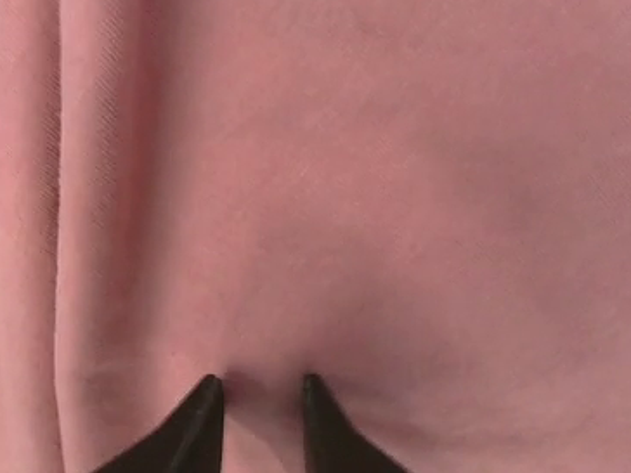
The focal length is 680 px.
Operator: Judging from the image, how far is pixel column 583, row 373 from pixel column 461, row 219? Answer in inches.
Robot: Best guess: 1.6 in.
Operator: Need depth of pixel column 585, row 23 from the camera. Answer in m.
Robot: Maybe 0.117 m.
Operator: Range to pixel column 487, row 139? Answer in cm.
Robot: Depth: 12.5 cm.
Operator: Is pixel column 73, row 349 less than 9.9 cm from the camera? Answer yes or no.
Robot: No
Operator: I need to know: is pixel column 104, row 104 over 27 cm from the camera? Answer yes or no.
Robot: No
